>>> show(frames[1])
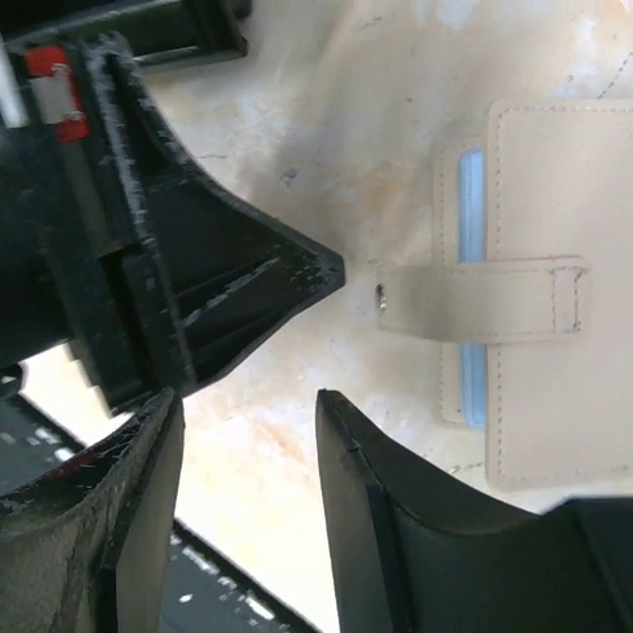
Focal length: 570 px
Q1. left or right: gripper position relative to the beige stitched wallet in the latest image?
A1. left

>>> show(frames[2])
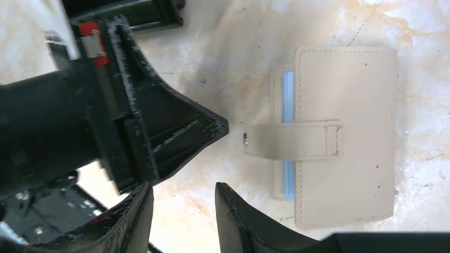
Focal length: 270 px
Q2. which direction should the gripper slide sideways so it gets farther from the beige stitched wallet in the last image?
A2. left

